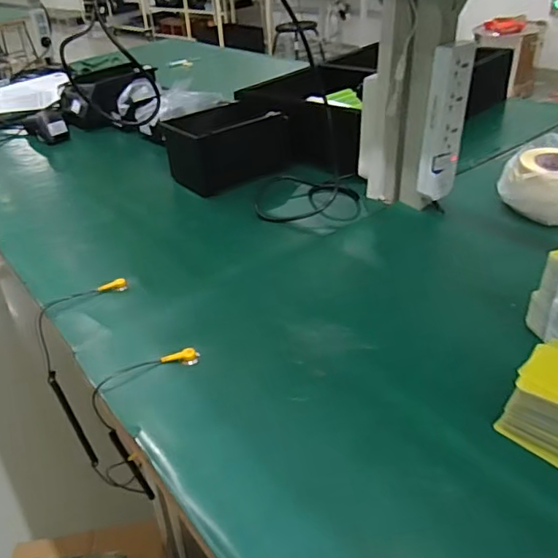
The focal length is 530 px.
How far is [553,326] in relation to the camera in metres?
0.614

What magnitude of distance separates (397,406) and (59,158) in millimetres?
1133

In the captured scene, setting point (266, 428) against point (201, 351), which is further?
point (201, 351)

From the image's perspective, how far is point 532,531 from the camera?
456 millimetres

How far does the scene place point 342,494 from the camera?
1.638 ft

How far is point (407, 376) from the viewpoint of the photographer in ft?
1.976

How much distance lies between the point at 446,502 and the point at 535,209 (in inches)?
20.82

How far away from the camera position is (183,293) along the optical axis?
0.743 m

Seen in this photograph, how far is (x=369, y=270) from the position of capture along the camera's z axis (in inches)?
30.53

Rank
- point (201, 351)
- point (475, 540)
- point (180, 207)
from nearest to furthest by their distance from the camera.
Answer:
point (475, 540)
point (201, 351)
point (180, 207)

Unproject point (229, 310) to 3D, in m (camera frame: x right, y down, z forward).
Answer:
(-0.068, 0.041, 0.718)

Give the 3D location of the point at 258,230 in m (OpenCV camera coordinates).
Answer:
(-0.037, -0.080, 0.873)

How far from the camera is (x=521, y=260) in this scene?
0.771 m

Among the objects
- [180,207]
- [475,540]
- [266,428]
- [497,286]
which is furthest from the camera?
[180,207]

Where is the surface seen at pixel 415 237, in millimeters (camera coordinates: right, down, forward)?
(199, -63, 828)

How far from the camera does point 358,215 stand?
890 mm

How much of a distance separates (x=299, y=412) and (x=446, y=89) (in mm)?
491

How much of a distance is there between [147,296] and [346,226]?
1.096 ft

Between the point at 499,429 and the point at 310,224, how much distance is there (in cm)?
44.5

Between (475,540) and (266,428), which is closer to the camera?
(475,540)

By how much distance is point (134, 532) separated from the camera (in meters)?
1.053

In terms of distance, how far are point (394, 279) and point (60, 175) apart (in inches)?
37.15
